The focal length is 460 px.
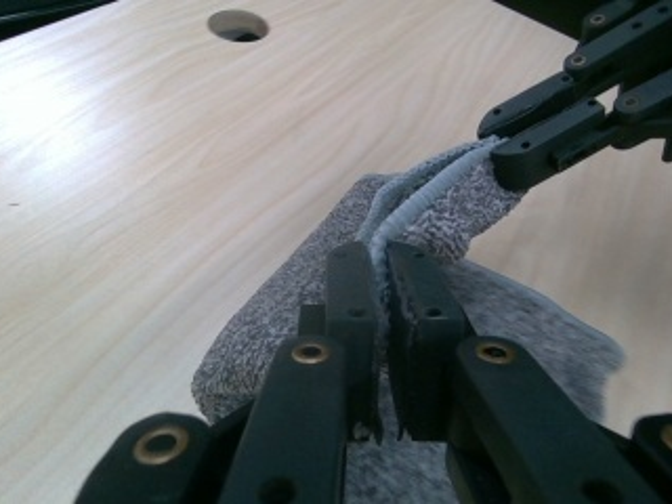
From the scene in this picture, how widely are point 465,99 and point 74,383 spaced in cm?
32.8

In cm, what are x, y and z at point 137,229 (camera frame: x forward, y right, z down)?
(24.0, -10.5, -1.2)

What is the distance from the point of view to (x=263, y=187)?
272 mm

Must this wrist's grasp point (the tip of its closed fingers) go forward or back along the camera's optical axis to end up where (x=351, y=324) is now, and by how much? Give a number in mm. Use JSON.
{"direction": "back", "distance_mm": 39}

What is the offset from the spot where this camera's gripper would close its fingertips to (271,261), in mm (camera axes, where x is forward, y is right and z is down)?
(130, -42, -3)

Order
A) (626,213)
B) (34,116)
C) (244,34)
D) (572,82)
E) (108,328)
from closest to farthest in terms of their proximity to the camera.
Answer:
(572,82) < (108,328) < (34,116) < (626,213) < (244,34)

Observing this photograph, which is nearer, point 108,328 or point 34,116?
point 108,328

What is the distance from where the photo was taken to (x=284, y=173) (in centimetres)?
28.2

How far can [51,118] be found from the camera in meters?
0.273

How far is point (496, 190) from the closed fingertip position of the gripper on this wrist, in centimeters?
8.6

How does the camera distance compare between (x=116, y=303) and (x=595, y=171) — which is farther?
(x=595, y=171)

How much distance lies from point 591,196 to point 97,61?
357 mm

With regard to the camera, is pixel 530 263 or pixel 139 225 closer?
pixel 139 225

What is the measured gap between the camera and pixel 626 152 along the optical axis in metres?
0.364

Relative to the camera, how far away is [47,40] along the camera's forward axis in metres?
0.313

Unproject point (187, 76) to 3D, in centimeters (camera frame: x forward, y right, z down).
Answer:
(31.9, -10.4, -12.4)

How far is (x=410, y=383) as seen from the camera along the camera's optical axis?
0.073m

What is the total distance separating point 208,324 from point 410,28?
1.103 ft

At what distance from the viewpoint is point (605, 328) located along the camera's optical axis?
10.12 inches

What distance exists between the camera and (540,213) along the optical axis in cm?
30.3

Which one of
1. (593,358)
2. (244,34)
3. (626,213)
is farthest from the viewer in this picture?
(244,34)

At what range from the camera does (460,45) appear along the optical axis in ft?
1.363

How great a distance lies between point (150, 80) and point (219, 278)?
166 millimetres

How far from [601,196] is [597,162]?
1.48 inches

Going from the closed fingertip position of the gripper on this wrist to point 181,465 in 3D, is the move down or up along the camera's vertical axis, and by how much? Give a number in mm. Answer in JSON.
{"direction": "down", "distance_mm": 18}

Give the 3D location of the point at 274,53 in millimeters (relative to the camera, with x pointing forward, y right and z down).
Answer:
(353, -48, -154)

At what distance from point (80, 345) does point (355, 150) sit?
19.9 centimetres
